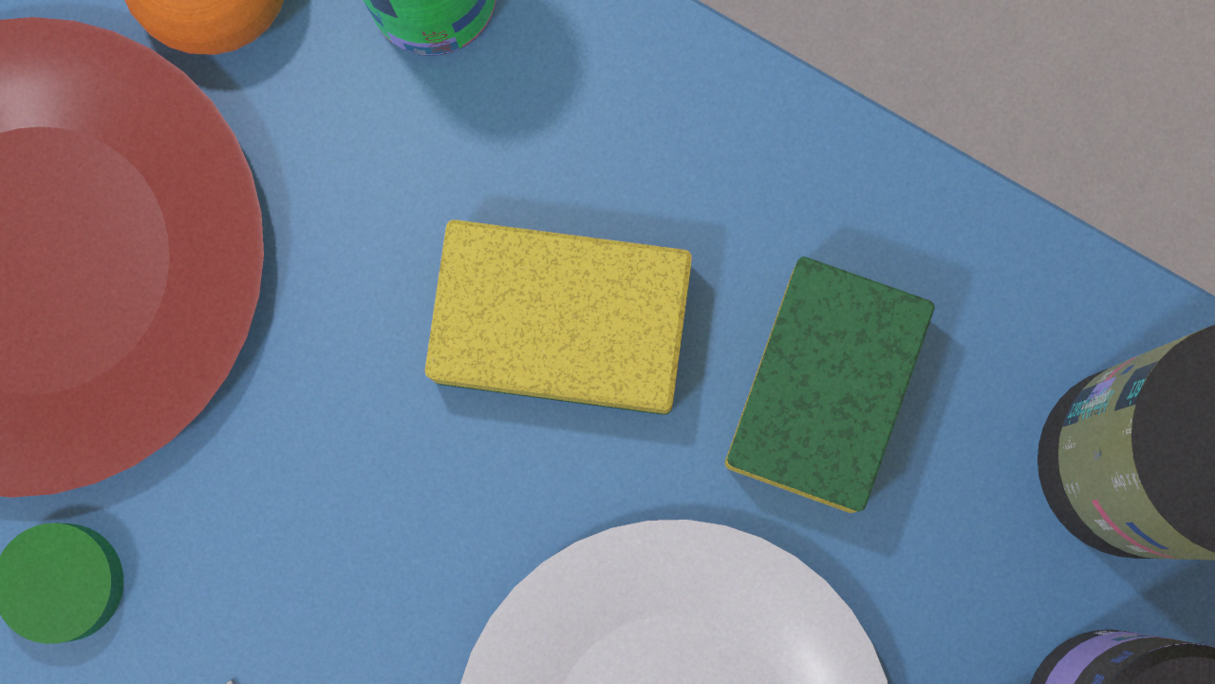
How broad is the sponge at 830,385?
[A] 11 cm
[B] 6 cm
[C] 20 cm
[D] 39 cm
B
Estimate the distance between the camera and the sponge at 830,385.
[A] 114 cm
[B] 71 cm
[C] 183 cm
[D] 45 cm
B
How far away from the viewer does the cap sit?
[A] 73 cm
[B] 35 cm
A
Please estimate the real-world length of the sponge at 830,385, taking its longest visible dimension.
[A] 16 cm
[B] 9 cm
B
